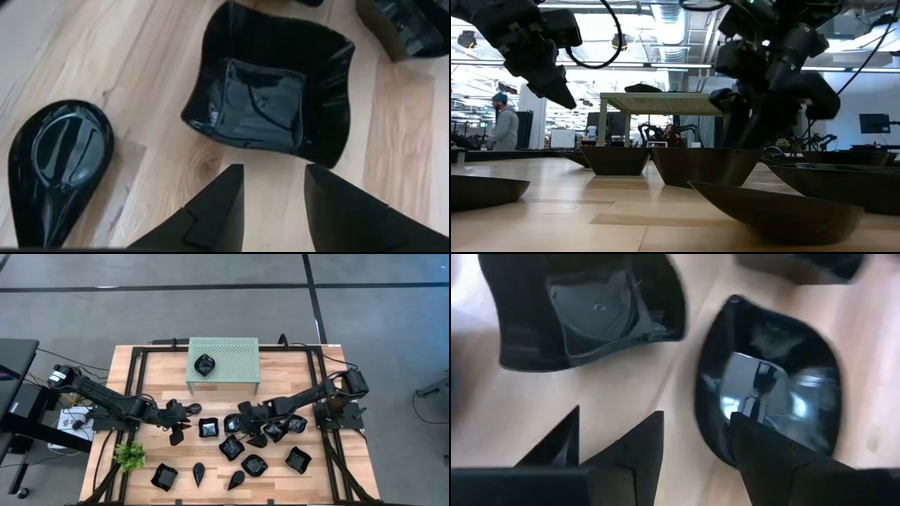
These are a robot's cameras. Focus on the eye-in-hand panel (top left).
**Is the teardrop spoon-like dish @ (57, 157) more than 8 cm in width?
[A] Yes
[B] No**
B

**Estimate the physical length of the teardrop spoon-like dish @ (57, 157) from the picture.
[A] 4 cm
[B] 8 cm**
B

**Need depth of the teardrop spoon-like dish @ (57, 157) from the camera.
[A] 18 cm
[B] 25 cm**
A

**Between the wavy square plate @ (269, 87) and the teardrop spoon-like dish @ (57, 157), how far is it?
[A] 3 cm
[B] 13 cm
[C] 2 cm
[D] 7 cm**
B

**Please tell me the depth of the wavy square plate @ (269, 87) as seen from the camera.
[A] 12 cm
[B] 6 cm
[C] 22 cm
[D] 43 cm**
C

